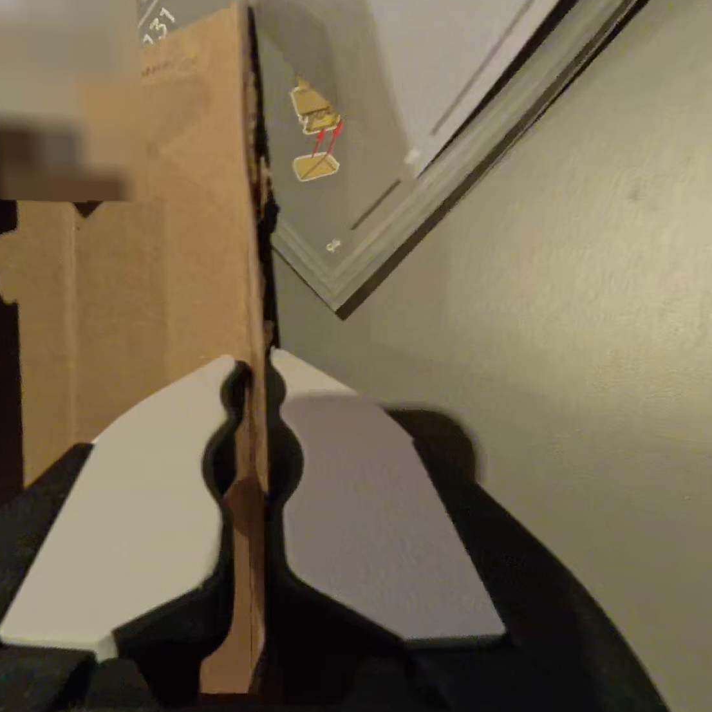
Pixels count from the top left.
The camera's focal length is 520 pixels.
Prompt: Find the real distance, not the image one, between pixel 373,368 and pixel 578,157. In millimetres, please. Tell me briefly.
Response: The distance of pixel 373,368 from pixel 578,157 is about 65 mm.

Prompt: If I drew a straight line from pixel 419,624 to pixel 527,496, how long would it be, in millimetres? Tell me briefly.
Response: The distance from pixel 419,624 to pixel 527,496 is 72 mm.

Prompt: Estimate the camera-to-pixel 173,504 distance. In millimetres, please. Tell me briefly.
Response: The estimated depth of pixel 173,504 from the camera is 77 mm.

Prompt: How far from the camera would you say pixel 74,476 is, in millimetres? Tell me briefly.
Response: Relative to the camera, pixel 74,476 sits at a depth of 78 mm.

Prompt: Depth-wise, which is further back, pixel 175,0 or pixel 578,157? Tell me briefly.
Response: Of pixel 175,0 and pixel 578,157, the more remote from the camera is pixel 175,0.

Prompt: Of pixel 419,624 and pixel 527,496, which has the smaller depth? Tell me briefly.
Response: Of pixel 419,624 and pixel 527,496, the shallower in depth is pixel 419,624.

